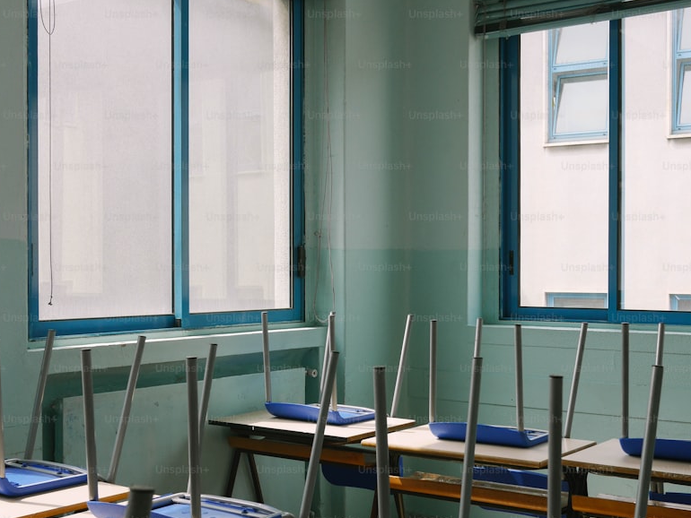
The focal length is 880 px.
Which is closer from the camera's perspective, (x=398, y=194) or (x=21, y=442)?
(x=21, y=442)

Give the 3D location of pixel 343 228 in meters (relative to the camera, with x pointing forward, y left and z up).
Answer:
(4.12, 0.01, 0.14)

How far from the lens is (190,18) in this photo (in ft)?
12.1

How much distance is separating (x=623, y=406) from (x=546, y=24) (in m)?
2.03

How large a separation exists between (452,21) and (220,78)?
1.25 metres

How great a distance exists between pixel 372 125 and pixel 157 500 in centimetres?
265

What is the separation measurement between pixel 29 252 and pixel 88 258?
0.28 m

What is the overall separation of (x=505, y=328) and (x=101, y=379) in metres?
1.89

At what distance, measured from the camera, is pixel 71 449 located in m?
2.98

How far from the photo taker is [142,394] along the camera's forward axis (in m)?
3.23

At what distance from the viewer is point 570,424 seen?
3.11m

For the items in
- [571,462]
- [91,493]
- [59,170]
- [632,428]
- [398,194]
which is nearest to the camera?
[91,493]

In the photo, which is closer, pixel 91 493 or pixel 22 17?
pixel 91 493

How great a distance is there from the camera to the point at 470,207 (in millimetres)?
4302

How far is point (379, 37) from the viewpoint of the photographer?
14.3 feet

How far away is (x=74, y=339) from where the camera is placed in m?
3.10

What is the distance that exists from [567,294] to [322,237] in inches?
47.4

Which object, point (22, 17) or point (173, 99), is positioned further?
point (173, 99)

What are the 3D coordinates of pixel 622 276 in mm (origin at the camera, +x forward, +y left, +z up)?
(4022, -1274, -80)

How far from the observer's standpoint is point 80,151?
3.22 meters

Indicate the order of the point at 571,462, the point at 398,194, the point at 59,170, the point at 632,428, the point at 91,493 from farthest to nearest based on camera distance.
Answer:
1. the point at 398,194
2. the point at 632,428
3. the point at 59,170
4. the point at 571,462
5. the point at 91,493

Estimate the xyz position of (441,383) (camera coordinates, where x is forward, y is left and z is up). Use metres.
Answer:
(4.32, -0.47, -0.61)

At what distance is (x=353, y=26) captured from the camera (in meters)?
4.18
